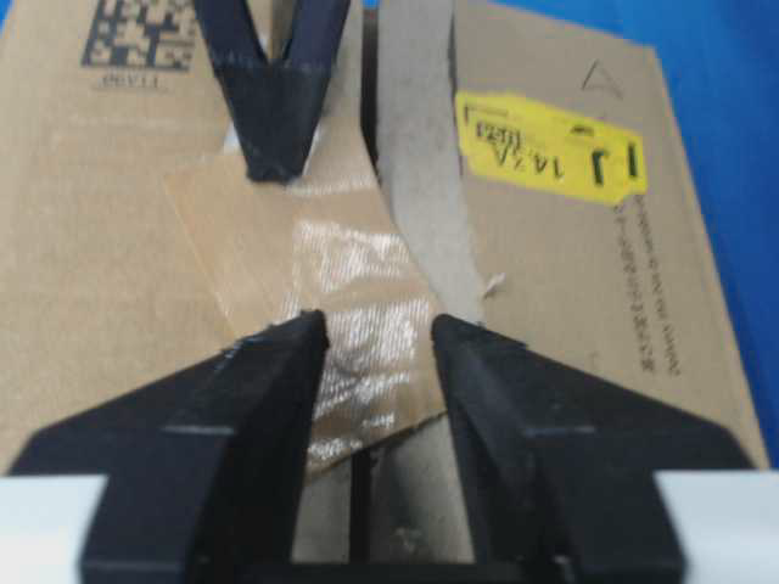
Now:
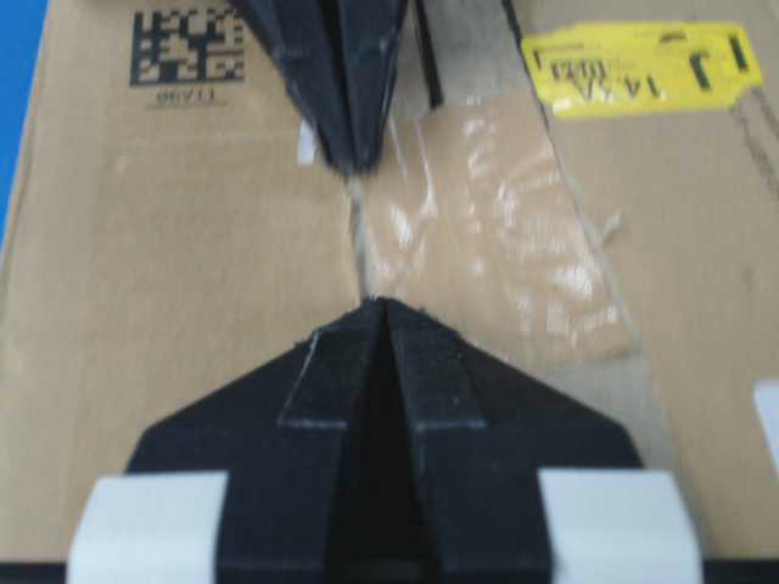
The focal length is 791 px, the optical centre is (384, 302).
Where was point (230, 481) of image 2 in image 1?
on the gripper
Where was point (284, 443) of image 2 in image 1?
on the gripper
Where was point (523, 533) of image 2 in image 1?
on the gripper
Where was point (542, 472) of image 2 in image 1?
on the gripper
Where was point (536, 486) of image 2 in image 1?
on the gripper
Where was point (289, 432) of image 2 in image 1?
on the gripper
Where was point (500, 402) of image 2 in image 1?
on the gripper
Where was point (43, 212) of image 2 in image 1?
out of view
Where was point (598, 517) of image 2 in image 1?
on the gripper
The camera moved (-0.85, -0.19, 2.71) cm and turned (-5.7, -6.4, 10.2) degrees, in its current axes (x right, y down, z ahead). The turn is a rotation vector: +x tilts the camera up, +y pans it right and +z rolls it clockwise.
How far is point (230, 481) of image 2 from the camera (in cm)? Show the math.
Same point in image 1: it moves with the camera, so can't triangulate
Depth by eye: about 8.4 cm
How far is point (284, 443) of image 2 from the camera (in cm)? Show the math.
Same point in image 1: it moves with the camera, so can't triangulate
Depth by eye: about 8.4 cm
